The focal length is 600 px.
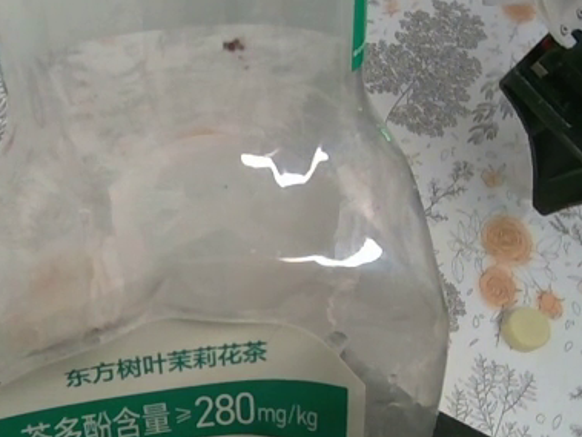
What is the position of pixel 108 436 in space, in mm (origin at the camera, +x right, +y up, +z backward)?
(-22, -26, -67)

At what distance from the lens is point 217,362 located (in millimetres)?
68

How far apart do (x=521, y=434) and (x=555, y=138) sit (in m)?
0.195

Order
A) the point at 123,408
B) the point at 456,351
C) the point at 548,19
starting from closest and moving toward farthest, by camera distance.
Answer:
the point at 123,408
the point at 548,19
the point at 456,351

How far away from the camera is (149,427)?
0.224ft

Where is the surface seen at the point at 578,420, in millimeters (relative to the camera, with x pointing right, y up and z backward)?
(191, -137, -417)

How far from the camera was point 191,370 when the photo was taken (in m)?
0.068

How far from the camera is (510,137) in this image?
20.47 inches

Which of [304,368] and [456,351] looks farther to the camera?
[456,351]

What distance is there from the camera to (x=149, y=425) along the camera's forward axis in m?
0.068

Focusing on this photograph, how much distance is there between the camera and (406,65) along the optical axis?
1.755ft

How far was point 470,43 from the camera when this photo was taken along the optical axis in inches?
22.08

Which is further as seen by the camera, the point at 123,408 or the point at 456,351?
the point at 456,351

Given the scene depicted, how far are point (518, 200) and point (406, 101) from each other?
11.7 centimetres

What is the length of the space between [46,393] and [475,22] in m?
0.575

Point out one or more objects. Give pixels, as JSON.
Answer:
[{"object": "slim clear bottle", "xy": [194, 368]}]

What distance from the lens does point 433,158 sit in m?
0.495
